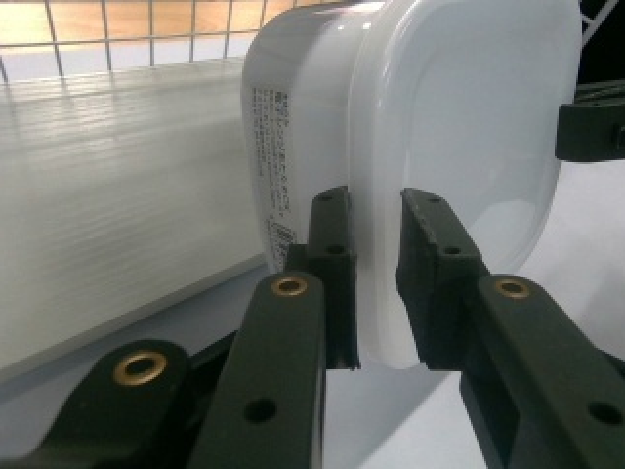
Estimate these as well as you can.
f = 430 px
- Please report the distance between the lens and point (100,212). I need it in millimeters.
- around 193 mm
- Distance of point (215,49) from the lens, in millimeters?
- around 335 mm
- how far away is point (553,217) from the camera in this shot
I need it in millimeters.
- around 306 mm
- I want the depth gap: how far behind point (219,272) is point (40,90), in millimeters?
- around 45 mm
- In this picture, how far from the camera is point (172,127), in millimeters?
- around 240 mm
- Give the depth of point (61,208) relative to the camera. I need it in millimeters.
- around 190 mm
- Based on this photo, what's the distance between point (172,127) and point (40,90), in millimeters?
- around 68 mm
